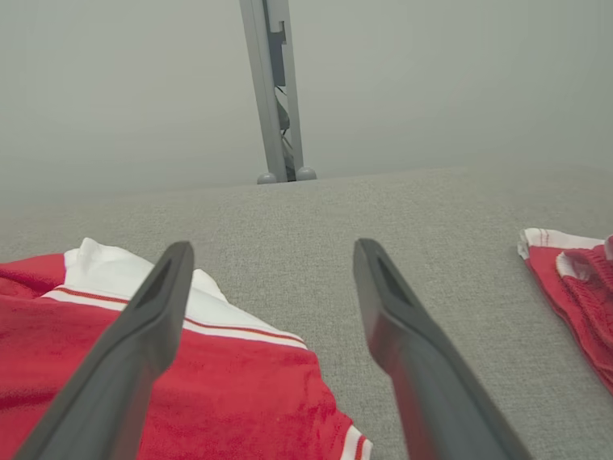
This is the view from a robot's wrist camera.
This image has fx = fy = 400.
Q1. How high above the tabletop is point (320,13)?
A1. 6.1 inches.

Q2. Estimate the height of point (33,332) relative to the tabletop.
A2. 2.7 inches.

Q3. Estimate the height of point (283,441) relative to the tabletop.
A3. 0.7 inches.

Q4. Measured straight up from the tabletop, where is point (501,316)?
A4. 0.0 inches.

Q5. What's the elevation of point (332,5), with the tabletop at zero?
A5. 6.5 inches.

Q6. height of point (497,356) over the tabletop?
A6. 0.0 inches.

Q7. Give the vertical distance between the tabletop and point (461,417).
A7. 5.6 inches.

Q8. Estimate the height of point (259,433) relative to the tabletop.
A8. 1.0 inches.

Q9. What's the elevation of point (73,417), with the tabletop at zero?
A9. 6.0 inches.

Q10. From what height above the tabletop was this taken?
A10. 8.0 inches.

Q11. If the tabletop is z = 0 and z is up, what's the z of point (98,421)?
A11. 5.9 inches.

